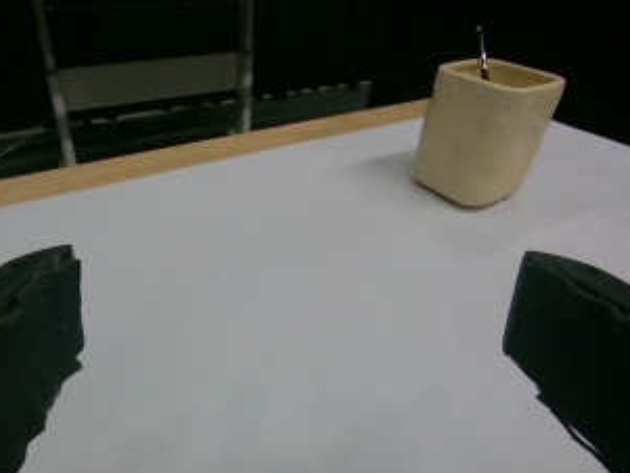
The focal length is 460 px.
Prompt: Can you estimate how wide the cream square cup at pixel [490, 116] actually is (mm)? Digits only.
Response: 100

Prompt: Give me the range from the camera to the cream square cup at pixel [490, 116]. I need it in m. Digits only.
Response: 0.364

